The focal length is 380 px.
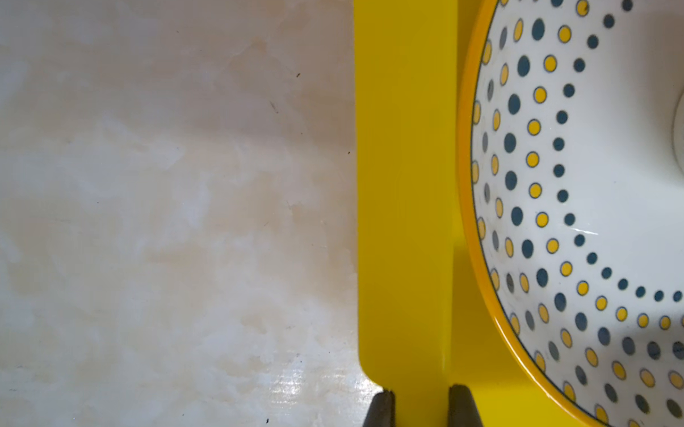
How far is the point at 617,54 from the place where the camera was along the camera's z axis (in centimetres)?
13.2

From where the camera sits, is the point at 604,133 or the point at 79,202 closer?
the point at 604,133

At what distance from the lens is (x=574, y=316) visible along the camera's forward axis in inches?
5.62

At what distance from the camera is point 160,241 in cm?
18.6

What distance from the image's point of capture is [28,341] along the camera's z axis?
198 millimetres

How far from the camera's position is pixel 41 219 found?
0.617 ft

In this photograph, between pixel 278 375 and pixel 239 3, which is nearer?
pixel 239 3

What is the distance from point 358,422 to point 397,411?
0.13m

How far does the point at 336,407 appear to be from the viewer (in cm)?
19.4

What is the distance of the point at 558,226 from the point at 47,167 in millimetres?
213

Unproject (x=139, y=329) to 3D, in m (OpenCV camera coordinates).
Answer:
(-0.086, 0.048, 0.194)

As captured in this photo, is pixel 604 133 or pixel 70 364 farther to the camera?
pixel 70 364

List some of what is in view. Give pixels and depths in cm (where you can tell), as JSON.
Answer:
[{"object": "bin", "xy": [403, 169]}, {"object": "dotted plate", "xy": [531, 155], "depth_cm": 14.0}]

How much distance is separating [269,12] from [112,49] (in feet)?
0.21

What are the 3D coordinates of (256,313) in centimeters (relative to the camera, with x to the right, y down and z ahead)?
(-3.6, 4.3, 18.8)

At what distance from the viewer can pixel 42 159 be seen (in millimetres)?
184

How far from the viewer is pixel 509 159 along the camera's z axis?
138mm

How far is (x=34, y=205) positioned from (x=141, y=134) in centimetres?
5.2
